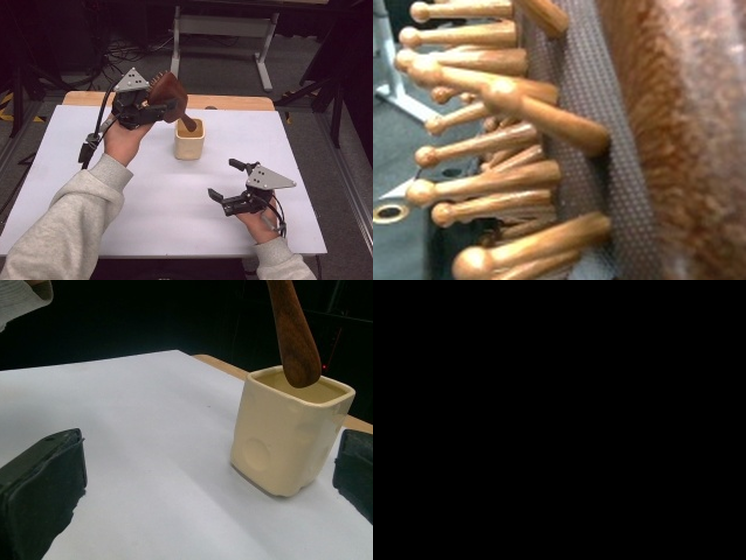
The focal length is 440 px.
depth to point column 708, row 2: 5 cm.
the brush near column 710, row 121 range from camera: 5 cm.
depth of point column 404, row 97: 186 cm.
camera range to point column 732, row 161: 5 cm.
range to point column 389, row 99: 187 cm.
range point column 406, row 251 to the brush near column 710, row 121: 5 cm.
point column 718, row 81-to-point column 406, row 251 depth gap: 2 cm.
